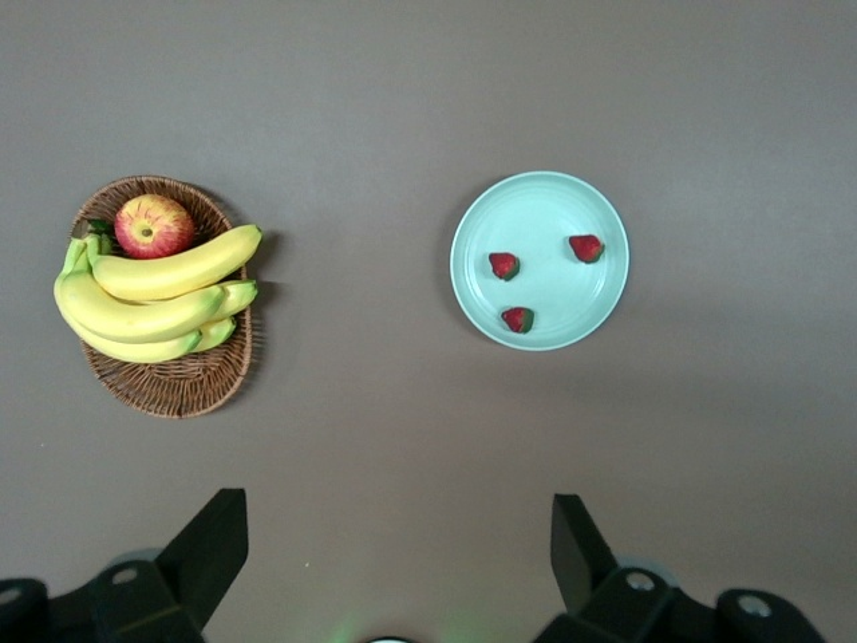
On a centred gripper, which side is a bumper pad against the brown wicker basket seen at (192, 385) least needed, left or right?
A) right
B) left
A)
If this photo were rotated 180 degrees, would the brown wicker basket seen at (192, 385) end up right of centre?
A) no
B) yes
B)
